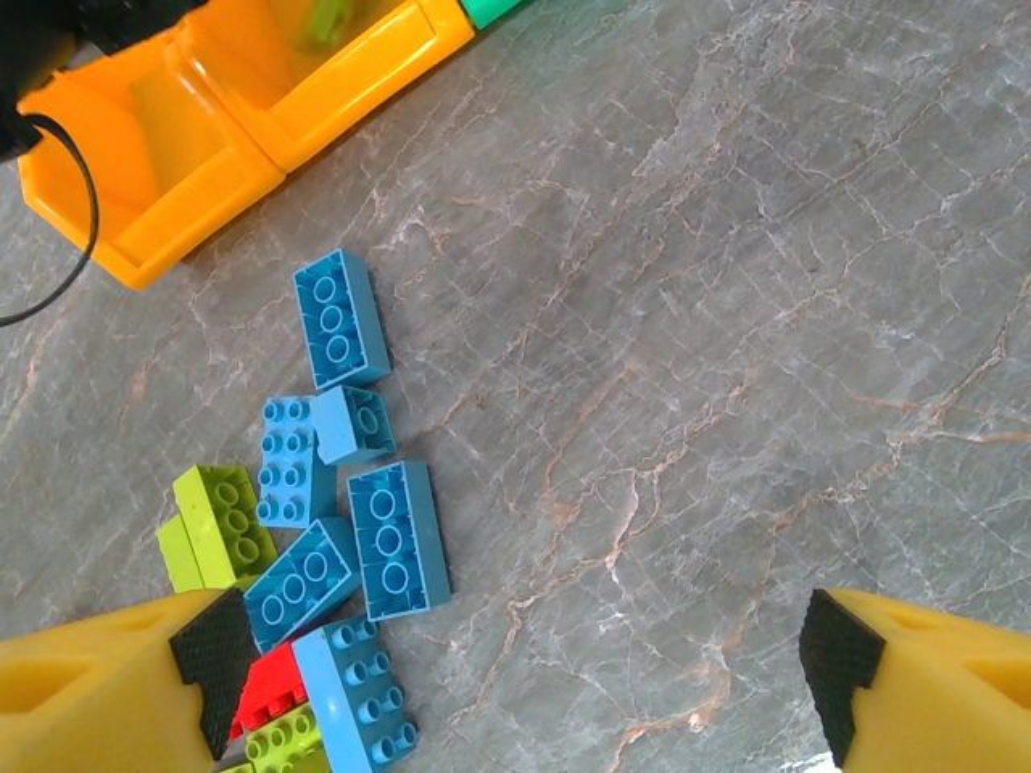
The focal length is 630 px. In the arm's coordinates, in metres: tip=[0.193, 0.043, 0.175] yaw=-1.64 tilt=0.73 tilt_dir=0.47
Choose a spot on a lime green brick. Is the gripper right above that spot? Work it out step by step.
Lime green brick: at (234, 548)
Going straight down, the gripper lands at: (703, 533)
Gap right in the picture ≈ -0.218 m
Gap up in the picture ≈ -0.012 m
Picture right, in the arm's axes = (cos(yaw), sin(yaw)) = (cos(-1.64), sin(-1.64)) = (-0.069, -0.998)
Picture up, in the arm's axes = (-sin(yaw), cos(yaw)) = (0.998, -0.069)
Move = gap right × picture right + gap up × picture up = -0.218 × (-0.069, -0.998) + (-0.012) × (0.998, -0.069) = (0.003, 0.218) m
New position = tip + move = (0.193, 0.043) + (0.003, 0.218) = (0.196, 0.261) m
Distance to move = √(0.003² + 0.218²) = 0.218 m
Lined up (within 0.02 m)? 0.218 ≥ 0.02, so no
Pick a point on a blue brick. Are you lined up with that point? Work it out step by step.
Blue brick: at (392, 498)
Going straight down, the gripper lands at: (703, 533)
Gap right in the picture ≈ -0.135 m
Gap up in the picture ≈ 0.013 m
Picture right, in the arm's axes = (cos(yaw), sin(yaw)) = (cos(-1.64), sin(-1.64)) = (-0.069, -0.998)
Picture up, in the arm's axes = (-sin(yaw), cos(yaw)) = (0.998, -0.069)
Move = gap right × picture right + gap up × picture up = -0.135 × (-0.069, -0.998) + 0.013 × (0.998, -0.069) = (0.022, 0.134) m
New position = tip + move = (0.193, 0.043) + (0.022, 0.134) = (0.215, 0.177) m
Distance to move = √(0.022² + 0.134²) = 0.136 m
Lined up (within 0.02 m)? 0.136 ≥ 0.02, so no
